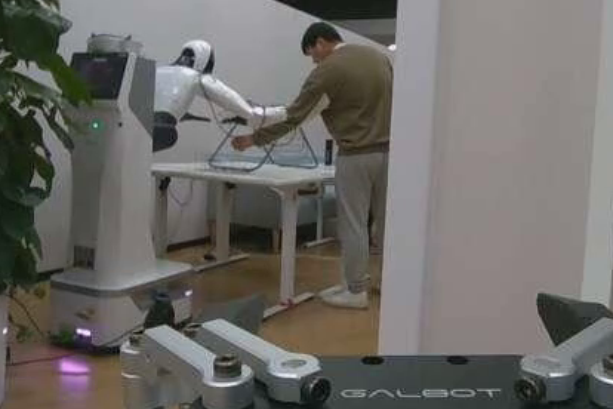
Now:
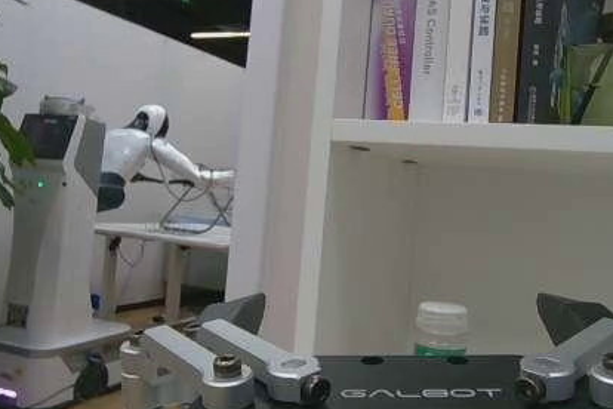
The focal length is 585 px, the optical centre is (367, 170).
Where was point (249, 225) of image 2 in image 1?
[412, 154]
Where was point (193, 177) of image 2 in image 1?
[245, 113]
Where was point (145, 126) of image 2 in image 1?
[192, 63]
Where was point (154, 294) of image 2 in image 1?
[202, 232]
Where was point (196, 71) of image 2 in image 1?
[229, 6]
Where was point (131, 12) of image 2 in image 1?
out of view
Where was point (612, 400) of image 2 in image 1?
on the gripper
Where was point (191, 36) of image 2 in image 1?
out of view
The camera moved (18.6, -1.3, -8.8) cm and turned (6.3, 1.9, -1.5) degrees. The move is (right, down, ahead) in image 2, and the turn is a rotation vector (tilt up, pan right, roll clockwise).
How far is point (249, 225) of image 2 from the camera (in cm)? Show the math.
Match in image 1: (412, 154)
Lens distortion: small
Without the rotation = (412, 154) rotated by (-6.3, -1.9, 1.5) degrees = (392, 219)
Parallax in x = 392 − 249 = 143 px
Pixels from centre = 392 − 367 = 25 px
Depth = (focal length × move right − pixels from centre × move ahead) ÷ parallax = (585 × 18.6 − 25 × (-8.8)) ÷ 143 = (10881 − (-220)) ÷ 143 = 11101 ÷ 143 = 77.6 cm
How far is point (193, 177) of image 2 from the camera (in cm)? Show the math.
Match in image 1: (245, 113)
Lens distortion: small
Without the rotation = (245, 113) rotated by (-6.3, -1.9, 1.5) degrees = (226, 174)
Parallax in x = 226 − 193 = 33 px
Pixels from centre = 226 − 367 = -141 px
Depth = (focal length × move right − pixels from centre × move ahead) ÷ parallax = (585 × 18.6 − (-141) × (-8.8)) ÷ 33 = (10881 − 1240.8) ÷ 33 = 9640.2 ÷ 33 = 292.1 cm
